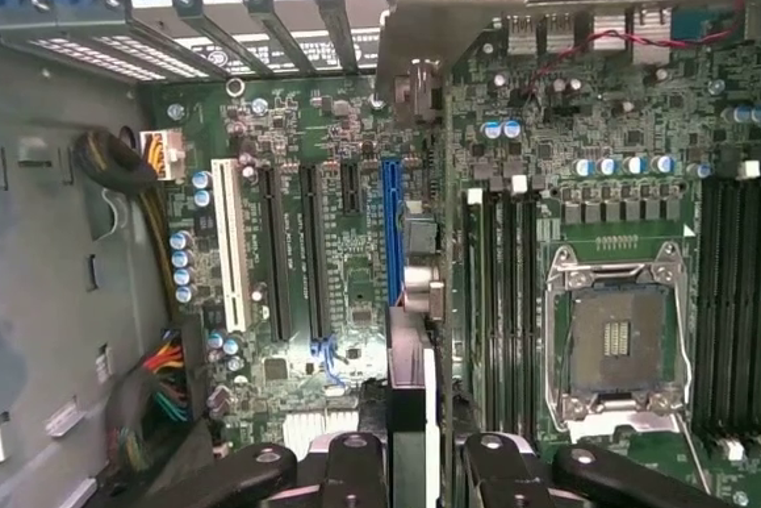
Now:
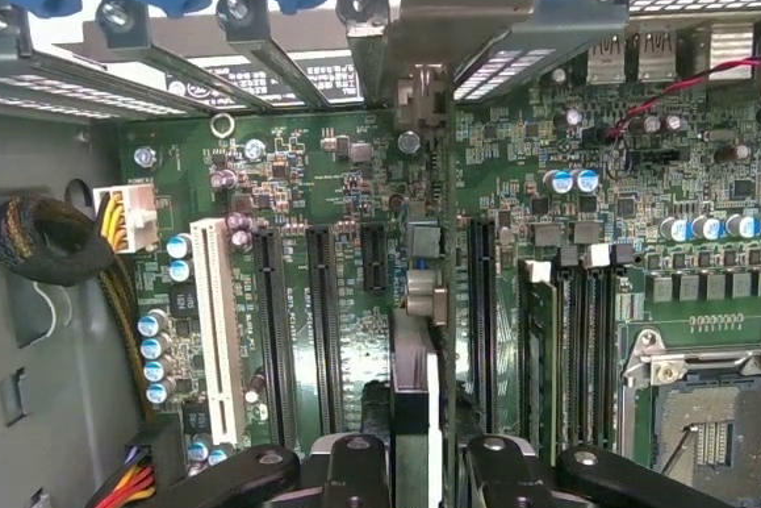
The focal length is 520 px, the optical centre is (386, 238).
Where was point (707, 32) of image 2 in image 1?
[592, 15]
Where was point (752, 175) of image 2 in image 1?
[641, 127]
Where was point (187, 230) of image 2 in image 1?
[208, 167]
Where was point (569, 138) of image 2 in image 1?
[500, 98]
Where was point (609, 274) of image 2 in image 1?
[530, 201]
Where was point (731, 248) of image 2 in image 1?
[627, 183]
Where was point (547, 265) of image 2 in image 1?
[479, 190]
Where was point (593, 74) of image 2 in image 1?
[513, 47]
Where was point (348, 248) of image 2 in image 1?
[331, 182]
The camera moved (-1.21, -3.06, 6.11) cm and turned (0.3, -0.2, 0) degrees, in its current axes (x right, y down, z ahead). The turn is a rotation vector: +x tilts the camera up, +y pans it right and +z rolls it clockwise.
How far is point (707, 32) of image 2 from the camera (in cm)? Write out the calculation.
In image 1: (592, 15)
Lens distortion: small
Corrected for the turn = (592, 15) rotated by (-0.3, 0.2, 0) degrees = (594, 18)
Disparity in x = 594 - 707 = -113 px
Pixels from centre = 594 - 386 = 208 px
Depth = (focal length * move right - pixels from centre * move ahead) / disparity = (520 * (-1.21) - 208 * 6.11) / (-113) = (-629.2 - 1270.88) / (-113) = -1900.08 / (-113) = 16.8 cm
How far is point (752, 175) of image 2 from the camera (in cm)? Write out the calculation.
In image 1: (641, 127)
Lens distortion: small
Corrected for the turn = (641, 127) rotated by (-0.3, 0.2, 0) degrees = (643, 130)
Disparity in x = 643 - 752 = -109 px
Pixels from centre = 643 - 386 = 257 px
Depth = (focal length * move right - pixels from centre * move ahead) / disparity = (520 * (-1.21) - 257 * 6.11) / (-109) = (-629.2 - 1570.27) / (-109) = -2199.47 / (-109) = 20.2 cm
